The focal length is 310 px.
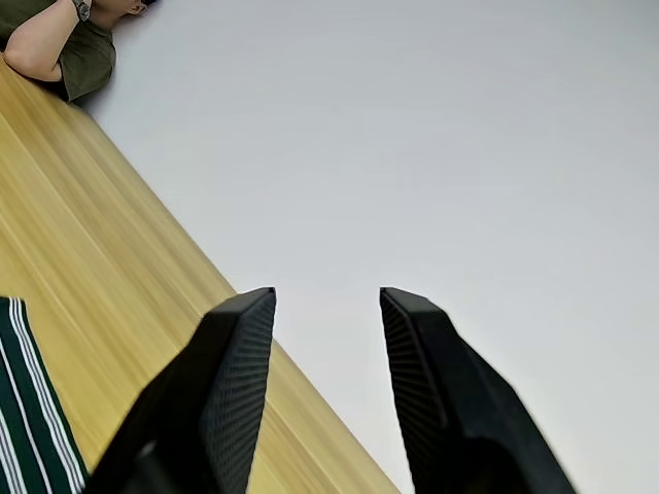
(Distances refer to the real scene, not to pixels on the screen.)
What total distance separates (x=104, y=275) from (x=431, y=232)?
1.878 feet

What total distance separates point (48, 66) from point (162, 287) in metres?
0.615

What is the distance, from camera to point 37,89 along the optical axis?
0.684 meters

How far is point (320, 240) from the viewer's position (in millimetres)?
691

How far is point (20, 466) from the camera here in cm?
20.0

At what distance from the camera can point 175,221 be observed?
76.7 centimetres

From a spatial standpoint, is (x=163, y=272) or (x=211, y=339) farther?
(x=163, y=272)

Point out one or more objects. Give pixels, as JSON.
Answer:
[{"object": "pale wall", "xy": [463, 153]}]

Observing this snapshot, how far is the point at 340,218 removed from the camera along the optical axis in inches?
27.03

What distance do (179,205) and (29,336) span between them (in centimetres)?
54.0

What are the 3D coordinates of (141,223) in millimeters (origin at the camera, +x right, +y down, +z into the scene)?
(-380, -89, 629)

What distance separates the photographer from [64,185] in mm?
510

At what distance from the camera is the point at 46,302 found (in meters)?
0.318

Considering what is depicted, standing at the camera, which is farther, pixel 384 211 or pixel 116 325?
pixel 384 211

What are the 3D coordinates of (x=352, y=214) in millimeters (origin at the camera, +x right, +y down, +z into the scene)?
(48, -117, 683)

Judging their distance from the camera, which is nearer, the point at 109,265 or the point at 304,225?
the point at 109,265

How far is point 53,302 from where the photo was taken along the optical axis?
32.5 centimetres

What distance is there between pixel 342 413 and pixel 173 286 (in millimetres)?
416
